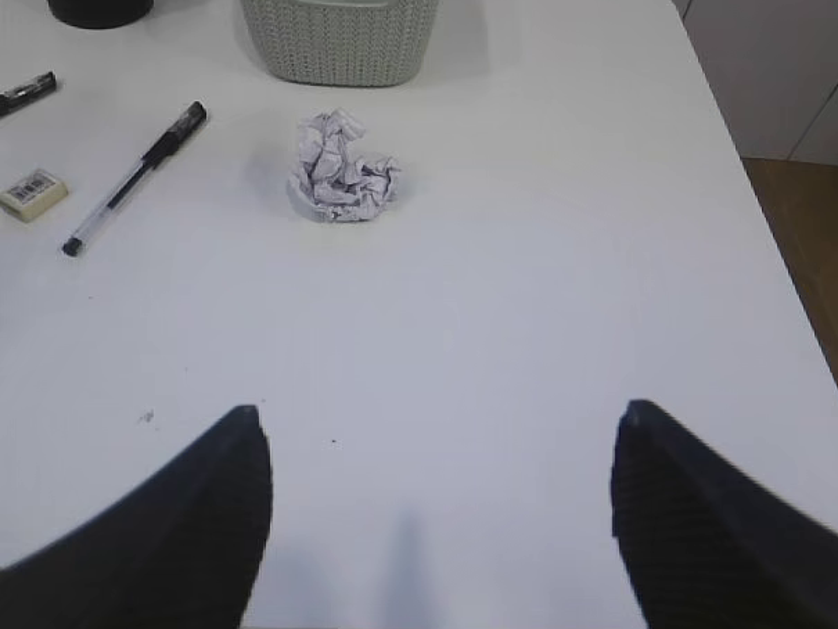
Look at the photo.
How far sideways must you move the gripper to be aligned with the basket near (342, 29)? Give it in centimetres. About 6.0 cm to the left, I think.
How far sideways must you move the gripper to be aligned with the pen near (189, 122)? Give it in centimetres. About 16.7 cm to the left, I think.
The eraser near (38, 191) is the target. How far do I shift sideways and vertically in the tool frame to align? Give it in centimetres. It's 23.9 cm to the left and 5.1 cm down.
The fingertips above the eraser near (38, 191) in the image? No.
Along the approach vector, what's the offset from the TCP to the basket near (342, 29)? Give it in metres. 0.413 m or so.
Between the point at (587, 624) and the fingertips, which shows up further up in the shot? In the shot, the fingertips appear further up.
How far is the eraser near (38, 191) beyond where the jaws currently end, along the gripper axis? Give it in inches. Around 12.2 in to go.
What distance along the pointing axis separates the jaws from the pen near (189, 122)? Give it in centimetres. Something like 38.4 cm.
